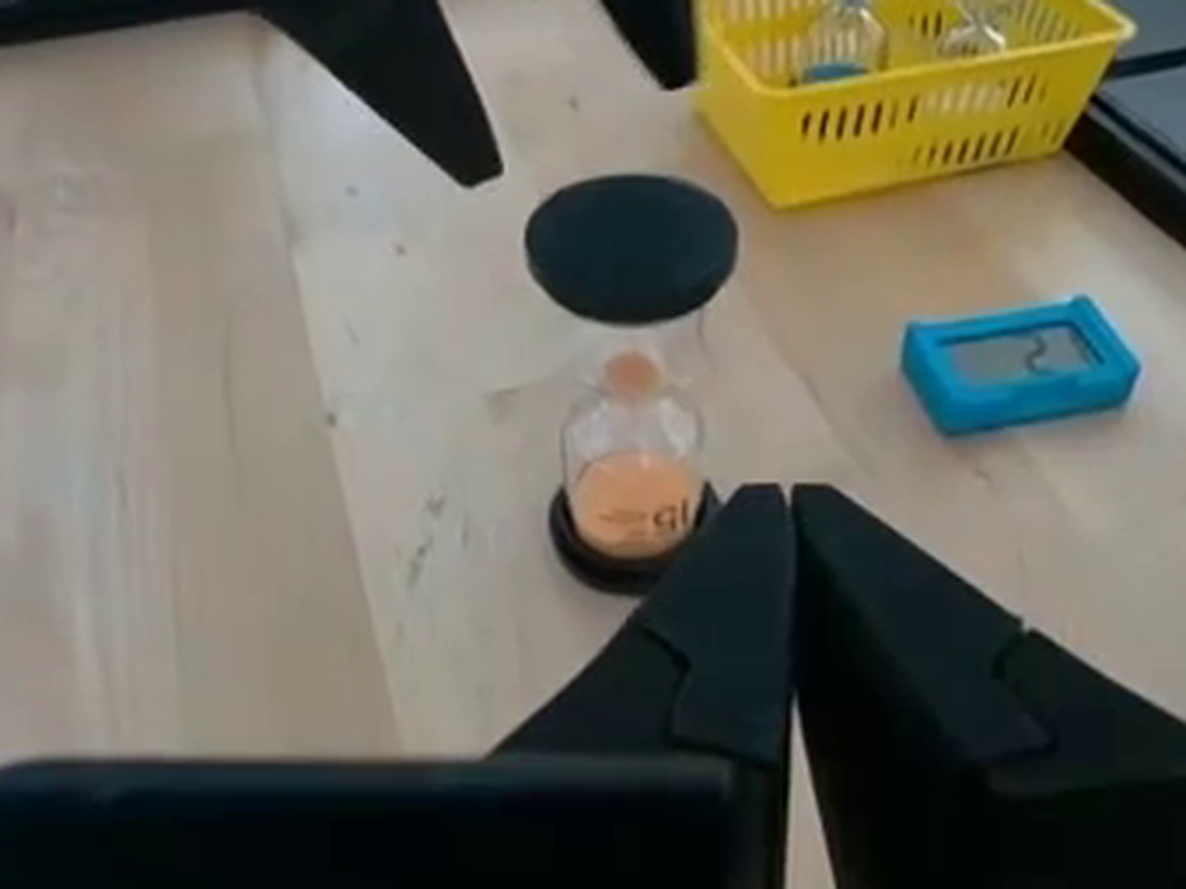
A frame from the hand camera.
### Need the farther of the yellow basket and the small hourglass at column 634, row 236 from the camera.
the yellow basket

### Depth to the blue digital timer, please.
13.6 inches

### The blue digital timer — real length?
2.6 inches

